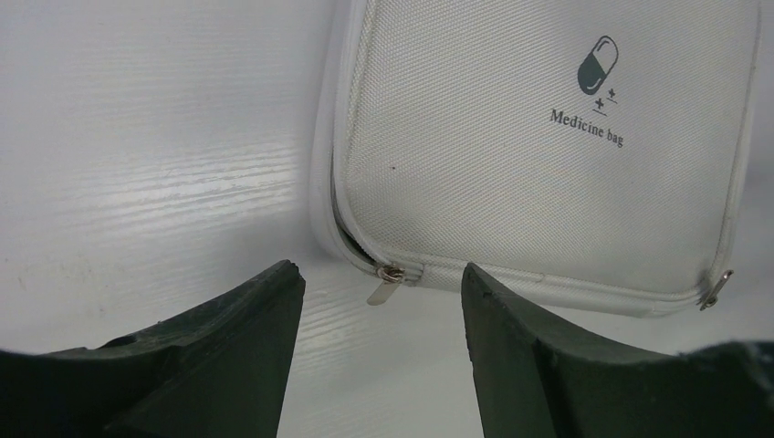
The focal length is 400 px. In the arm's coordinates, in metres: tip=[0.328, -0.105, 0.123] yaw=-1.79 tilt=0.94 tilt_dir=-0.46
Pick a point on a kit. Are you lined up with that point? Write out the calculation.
Kit: pixel (530, 151)
Going straight down, the gripper lands at: (359, 260)
Offset right in the picture ≈ 0.085 m
Offset up in the picture ≈ 0.054 m
Picture right, in the arm's axes = (cos(yaw), sin(yaw)) = (cos(-1.79), sin(-1.79)) = (-0.217, -0.976)
Picture up, in the arm's axes = (-sin(yaw), cos(yaw)) = (0.976, -0.217)
Move = offset right * picture right + offset up * picture up = 0.085 * (-0.217, -0.976) + 0.054 * (0.976, -0.217) = (0.034, -0.095) m
New position = tip + move = (0.328, -0.105) + (0.034, -0.095) = (0.362, -0.200) m
Length of the move = sqrt(0.034^2 + (-0.095)^2) = 0.101 m
Lined up (within 0.02 m)? 0.101 >= 0.02, so no
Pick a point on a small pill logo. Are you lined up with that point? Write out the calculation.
Small pill logo: pixel (601, 59)
Going straight down, the gripper lands at: (359, 260)
Offset right in the picture ≈ 0.128 m
Offset up in the picture ≈ 0.105 m
Picture right, in the arm's axes = (cos(yaw), sin(yaw)) = (cos(-1.79), sin(-1.79)) = (-0.217, -0.976)
Picture up, in the arm's axes = (-sin(yaw), cos(yaw)) = (0.976, -0.217)
Move = offset right * picture right + offset up * picture up = 0.128 * (-0.217, -0.976) + 0.105 * (0.976, -0.217) = (0.075, -0.148) m
New position = tip + move = (0.328, -0.105) + (0.075, -0.148) = (0.403, -0.253) m
Length of the move = sqrt(0.075^2 + (-0.148)^2) = 0.166 m
Lined up (within 0.02 m)? 0.166 >= 0.02, so no
